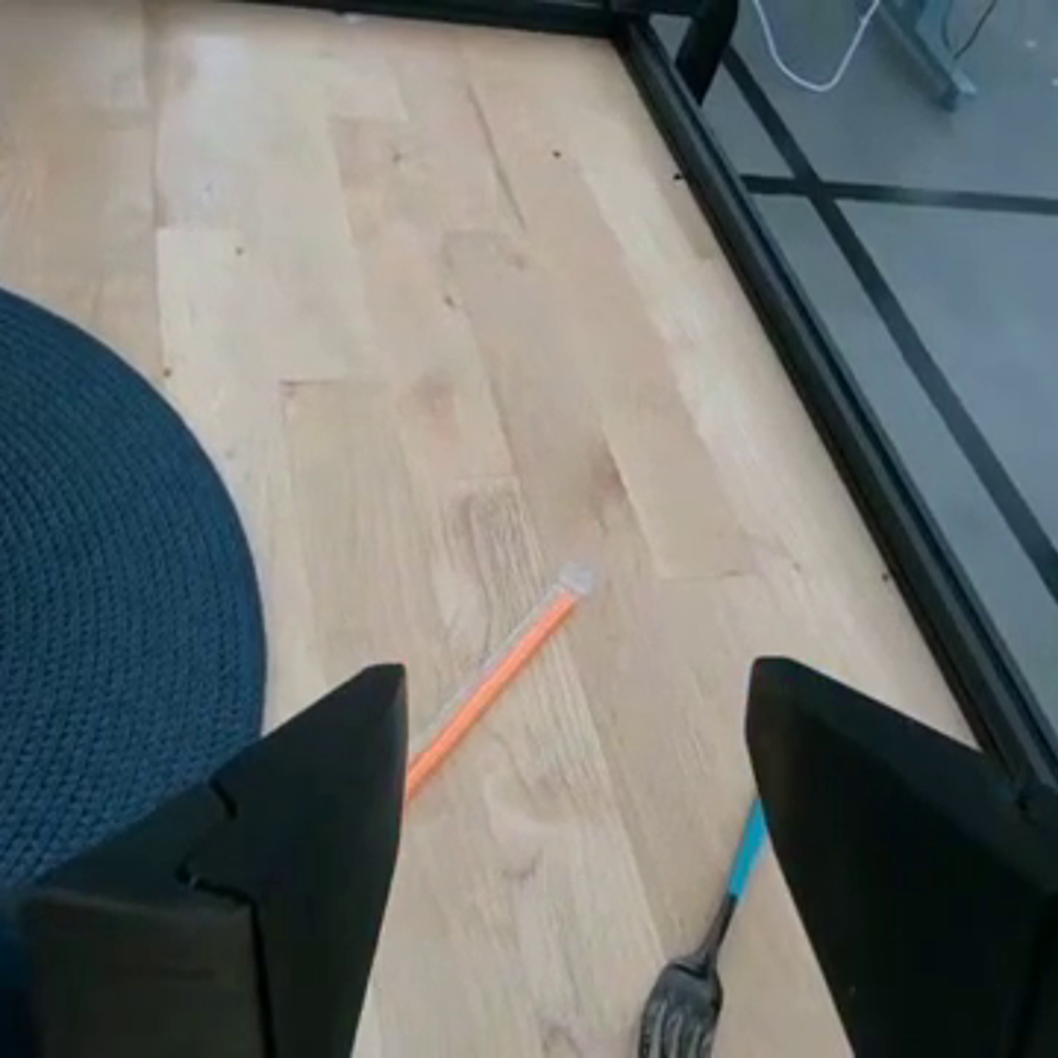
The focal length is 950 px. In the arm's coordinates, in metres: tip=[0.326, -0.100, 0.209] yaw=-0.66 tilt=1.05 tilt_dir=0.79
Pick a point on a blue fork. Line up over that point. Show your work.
Blue fork: at (712, 947)
Spot straight below the gripper: (371, 1050)
Gap right in the image ≈ 0.109 m
Gap up in the image ≈ 0.034 m
Image right, in the arm's axes = (cos(yaw), sin(yaw)) = (cos(-0.66), sin(-0.66)) = (0.790, -0.613)
Image up, in the arm's axes = (-sin(yaw), cos(yaw)) = (0.613, 0.790)
Move = gap right * image right + gap up * image up = 0.109 * (0.790, -0.613) + 0.034 * (0.613, 0.790) = (0.107, -0.040) m
Target = tip + move = (0.326, -0.100) + (0.107, -0.040) = (0.433, -0.140) m
Length of the move = sqrt(0.107^2 + (-0.040)^2) = 0.114 m
Lined up to begin with (within 0.02 m)? 0.114 >= 0.02, so no
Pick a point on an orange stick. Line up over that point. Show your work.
Orange stick: at (492, 689)
Spot straight below the gripper: (371, 1050)
Gap right in the image ≈ 0.035 m
Gap up in the image ≈ 0.118 m
Image right, in the arm's axes = (cos(yaw), sin(yaw)) = (cos(-0.66), sin(-0.66)) = (0.790, -0.613)
Image up, in the arm's axes = (-sin(yaw), cos(yaw)) = (0.613, 0.790)
Move = gap right * image right + gap up * image up = 0.035 * (0.790, -0.613) + 0.118 * (0.613, 0.790) = (0.100, 0.072) m
Target = tip + move = (0.326, -0.100) + (0.100, 0.072) = (0.426, -0.028) m
Length of the move = sqrt(0.100^2 + 0.072^2) = 0.123 m
Lined up to begin with (within 0.02 m)? 0.123 >= 0.02, so no
